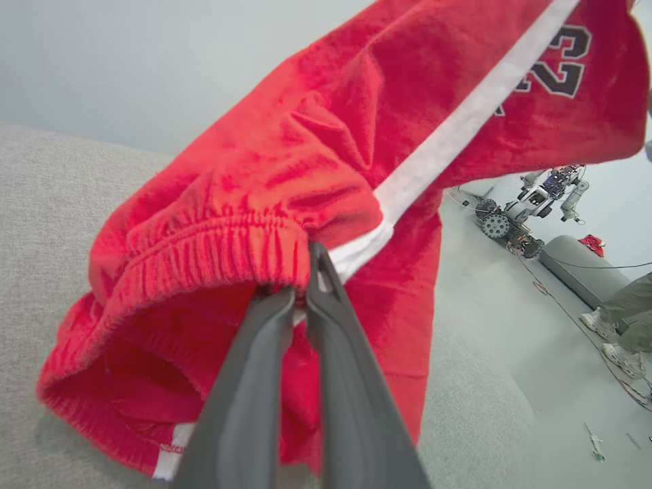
camera-nearest of the spot at pixel (103, 164) and the spot at pixel (573, 354) - The spot at pixel (103, 164).
farther of the spot at pixel (524, 457) and the spot at pixel (309, 97) - The spot at pixel (524, 457).
straight-line distance the spot at pixel (467, 120) to the spot at pixel (524, 457) - 0.377m.
estimated depth of the spot at pixel (379, 70) - 0.134m.
estimated 3D distance, the spot at pixel (309, 97) to the spot at pixel (573, 354) - 2.133m.
the spot at pixel (502, 278) depth value - 2.089m.
